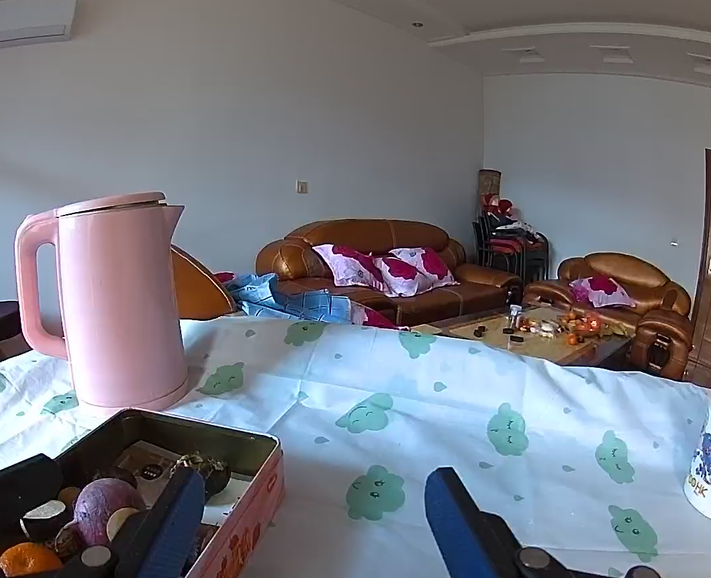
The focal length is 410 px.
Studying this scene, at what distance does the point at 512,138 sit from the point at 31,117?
4484 millimetres

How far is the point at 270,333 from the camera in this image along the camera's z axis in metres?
0.495

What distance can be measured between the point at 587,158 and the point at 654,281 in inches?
57.68

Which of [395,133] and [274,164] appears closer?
[274,164]

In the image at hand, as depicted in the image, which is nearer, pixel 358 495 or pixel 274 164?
pixel 358 495

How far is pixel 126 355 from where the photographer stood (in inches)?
14.46

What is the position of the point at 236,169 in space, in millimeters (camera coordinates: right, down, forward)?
(-782, -840, 2664)

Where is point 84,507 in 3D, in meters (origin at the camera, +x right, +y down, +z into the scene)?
(-0.159, 0.122, 0.178)

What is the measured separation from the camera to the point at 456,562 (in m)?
0.078

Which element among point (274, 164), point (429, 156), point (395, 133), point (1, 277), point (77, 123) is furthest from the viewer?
point (429, 156)

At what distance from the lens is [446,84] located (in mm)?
4021

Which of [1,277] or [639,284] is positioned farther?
[639,284]

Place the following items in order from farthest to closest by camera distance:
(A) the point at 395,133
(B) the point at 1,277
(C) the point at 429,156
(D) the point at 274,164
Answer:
(C) the point at 429,156 → (A) the point at 395,133 → (D) the point at 274,164 → (B) the point at 1,277

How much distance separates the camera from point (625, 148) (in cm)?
336.1

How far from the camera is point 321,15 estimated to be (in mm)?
2900

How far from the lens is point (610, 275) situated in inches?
127.16

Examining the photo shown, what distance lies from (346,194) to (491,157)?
221.4 cm

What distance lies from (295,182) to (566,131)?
2991 mm

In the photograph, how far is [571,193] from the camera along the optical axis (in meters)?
3.871

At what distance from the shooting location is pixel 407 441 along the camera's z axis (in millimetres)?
361

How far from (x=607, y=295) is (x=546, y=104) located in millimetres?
2304

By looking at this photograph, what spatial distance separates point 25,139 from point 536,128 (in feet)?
15.050

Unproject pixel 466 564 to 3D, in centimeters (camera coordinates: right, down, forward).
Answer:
(2.6, 5.9, 7.3)
